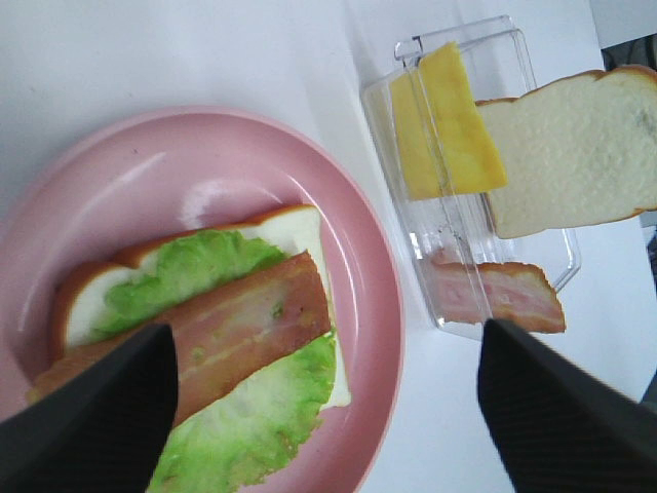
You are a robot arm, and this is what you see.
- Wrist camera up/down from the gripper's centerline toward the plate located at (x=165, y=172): up
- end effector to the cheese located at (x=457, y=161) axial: 177 millimetres
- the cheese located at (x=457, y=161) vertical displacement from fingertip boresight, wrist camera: up 4 millimetres
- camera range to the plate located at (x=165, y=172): 229 millimetres
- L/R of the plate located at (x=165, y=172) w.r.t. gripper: left
